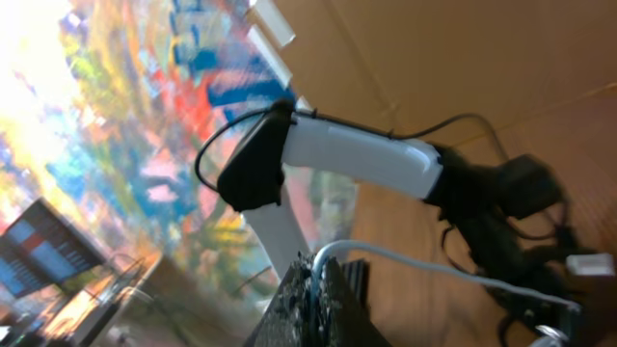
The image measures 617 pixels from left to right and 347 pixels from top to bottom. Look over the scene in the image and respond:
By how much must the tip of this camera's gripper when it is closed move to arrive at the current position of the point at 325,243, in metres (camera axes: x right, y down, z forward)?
(0.078, 0.248, 1.146)

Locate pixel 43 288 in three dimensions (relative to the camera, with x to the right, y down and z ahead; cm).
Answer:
(-138.4, 61.7, 163.8)

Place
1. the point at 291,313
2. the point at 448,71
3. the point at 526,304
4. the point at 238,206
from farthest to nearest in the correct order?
1. the point at 448,71
2. the point at 526,304
3. the point at 238,206
4. the point at 291,313

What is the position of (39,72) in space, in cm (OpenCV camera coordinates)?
(-96.3, -35.9, 111.9)

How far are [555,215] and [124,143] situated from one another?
1338 mm

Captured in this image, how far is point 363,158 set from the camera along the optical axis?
33.8 centimetres

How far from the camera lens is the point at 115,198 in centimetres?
142.1

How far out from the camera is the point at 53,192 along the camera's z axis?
1.51 metres

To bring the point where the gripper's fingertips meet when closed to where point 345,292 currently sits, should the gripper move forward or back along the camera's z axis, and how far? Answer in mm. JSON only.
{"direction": "back", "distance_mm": 22}

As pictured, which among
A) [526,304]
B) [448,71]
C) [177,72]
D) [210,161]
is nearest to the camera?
[526,304]

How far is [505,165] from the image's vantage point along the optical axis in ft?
1.30

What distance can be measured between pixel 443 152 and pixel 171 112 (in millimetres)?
960

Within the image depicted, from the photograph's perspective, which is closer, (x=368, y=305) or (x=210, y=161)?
(x=368, y=305)

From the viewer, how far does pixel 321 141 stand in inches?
12.84

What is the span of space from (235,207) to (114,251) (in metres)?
1.69

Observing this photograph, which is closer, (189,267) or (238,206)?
(238,206)

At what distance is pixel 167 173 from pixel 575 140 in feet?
4.15

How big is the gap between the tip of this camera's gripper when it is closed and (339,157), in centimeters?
24.8

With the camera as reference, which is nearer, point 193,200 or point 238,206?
point 238,206

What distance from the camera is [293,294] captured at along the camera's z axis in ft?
0.23

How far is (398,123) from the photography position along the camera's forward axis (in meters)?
0.89

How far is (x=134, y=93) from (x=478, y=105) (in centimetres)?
107.4

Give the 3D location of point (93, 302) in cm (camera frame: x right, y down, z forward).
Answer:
(-98.0, 60.3, 143.4)

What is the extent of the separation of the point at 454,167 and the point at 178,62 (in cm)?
89.1

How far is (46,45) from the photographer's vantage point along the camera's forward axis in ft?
3.43

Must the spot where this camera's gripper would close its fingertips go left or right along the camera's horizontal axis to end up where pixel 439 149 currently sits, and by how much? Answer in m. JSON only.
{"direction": "right", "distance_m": 0.160}

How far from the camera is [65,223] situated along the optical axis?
1.31 m
